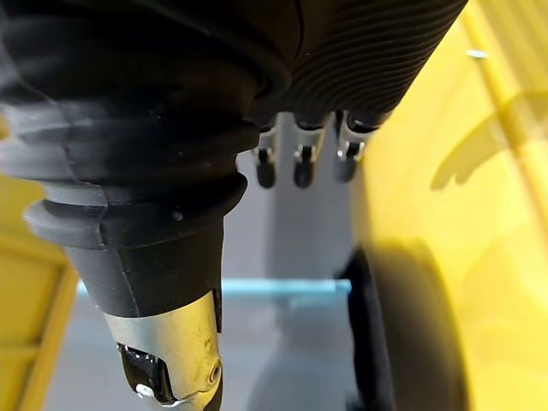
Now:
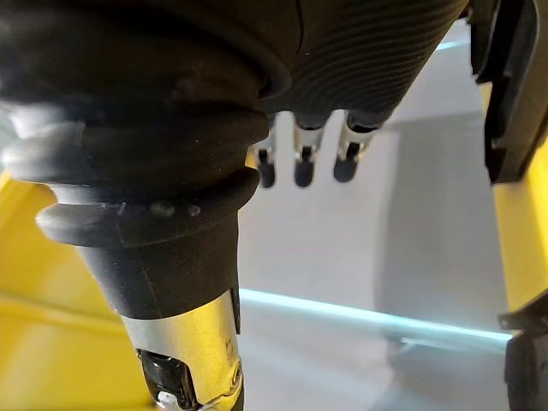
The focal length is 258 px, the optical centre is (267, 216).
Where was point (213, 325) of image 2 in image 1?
on the gripper
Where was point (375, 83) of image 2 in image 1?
on the gripper
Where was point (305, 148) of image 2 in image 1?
on the gripper
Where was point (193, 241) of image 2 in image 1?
on the gripper
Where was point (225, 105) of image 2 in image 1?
on the gripper
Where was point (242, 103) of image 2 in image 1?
on the gripper
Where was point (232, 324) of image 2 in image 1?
on the gripper
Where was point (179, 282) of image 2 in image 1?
on the gripper
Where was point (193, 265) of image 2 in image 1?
on the gripper
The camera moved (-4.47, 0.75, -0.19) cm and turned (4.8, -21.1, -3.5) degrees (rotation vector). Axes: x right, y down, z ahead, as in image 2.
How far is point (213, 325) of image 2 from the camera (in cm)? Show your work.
In image 1: it moves with the camera, so can't triangulate
Estimated depth ≈ 8.8 cm
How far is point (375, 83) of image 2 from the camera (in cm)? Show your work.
In image 1: it moves with the camera, so can't triangulate
Estimated depth ≈ 8.3 cm
